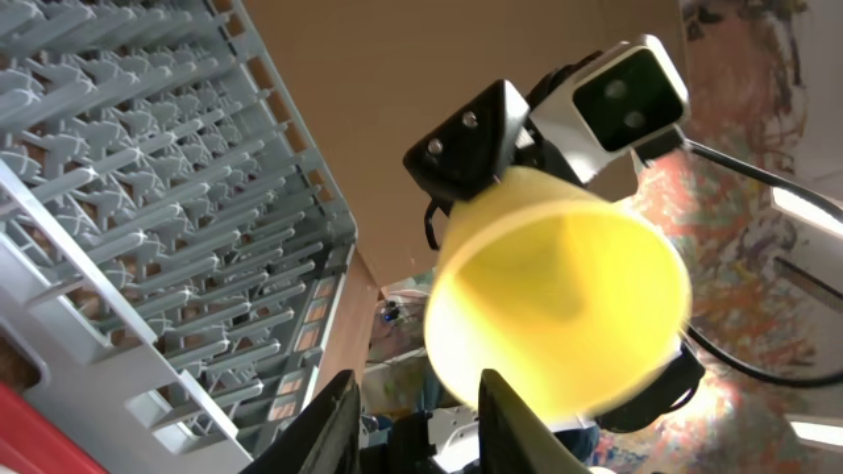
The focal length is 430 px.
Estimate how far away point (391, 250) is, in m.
1.06
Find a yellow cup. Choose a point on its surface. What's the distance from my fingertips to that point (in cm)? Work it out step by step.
Where the fingertips would meet: pixel (418, 388), depth ≈ 9.5 cm
Yellow cup: pixel (560, 302), depth ≈ 17.2 cm
Ahead = object depth - fingertip depth = 17.2 - 9.5 = 7.7 cm
Right of the fingertips ≈ 5.7 cm
Down from the fingertips ≈ -0.8 cm
Straight-line distance = sqrt(ahead^2 + right^2 + down^2) = sqrt(7.7^2 + 5.7^2 + (-0.8)^2) = 9.6 cm
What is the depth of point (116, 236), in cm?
34.8
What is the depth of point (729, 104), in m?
2.26
